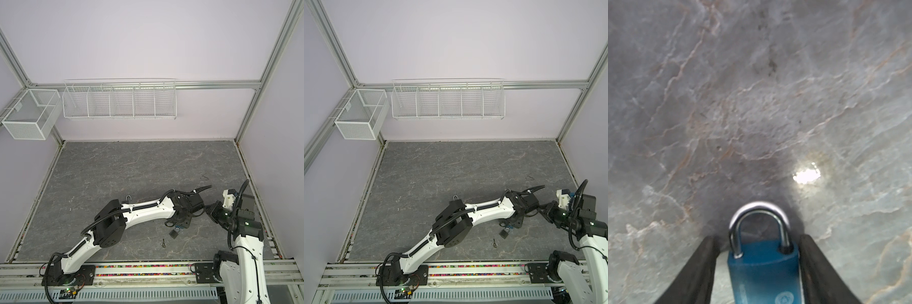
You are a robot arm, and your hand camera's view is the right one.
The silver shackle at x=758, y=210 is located 2 cm from the end effector's fingertips.
